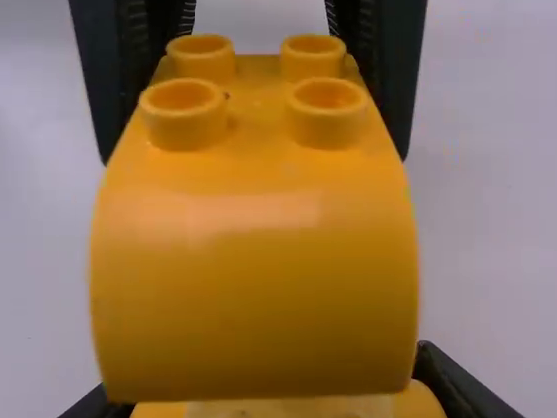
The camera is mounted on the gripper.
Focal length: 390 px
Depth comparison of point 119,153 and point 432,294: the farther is point 432,294.
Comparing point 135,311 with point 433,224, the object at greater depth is point 433,224.
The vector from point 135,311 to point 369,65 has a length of 48 mm.
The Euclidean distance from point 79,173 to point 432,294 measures 144 mm.
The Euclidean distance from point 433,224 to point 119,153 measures 119 mm.
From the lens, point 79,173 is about 164 mm away.
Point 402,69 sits 58 mm from the camera.
